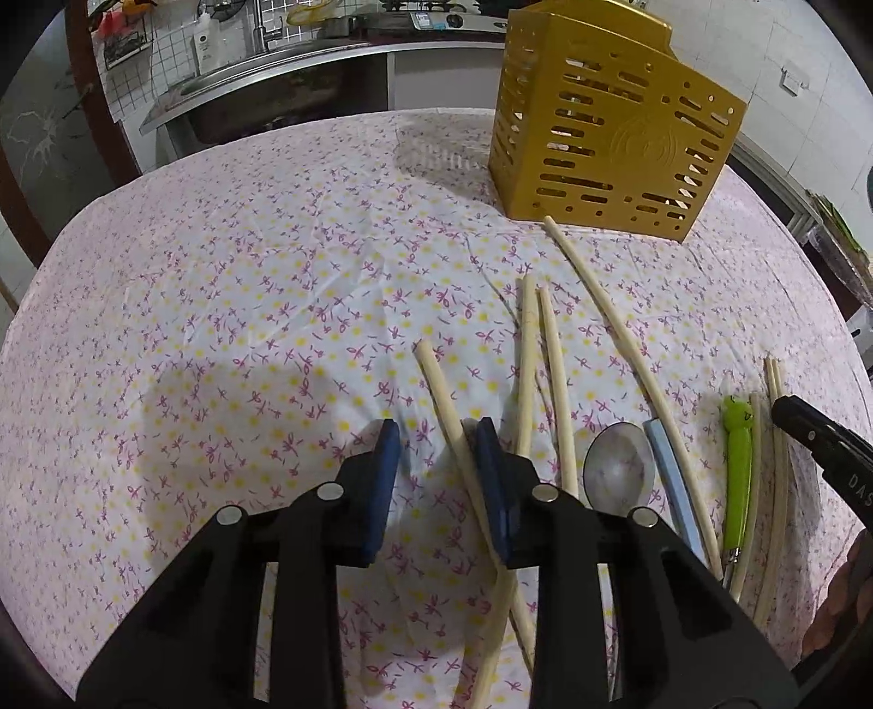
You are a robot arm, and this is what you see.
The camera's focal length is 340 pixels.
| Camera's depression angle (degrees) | 61 |
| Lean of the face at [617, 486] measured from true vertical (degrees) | 76 |
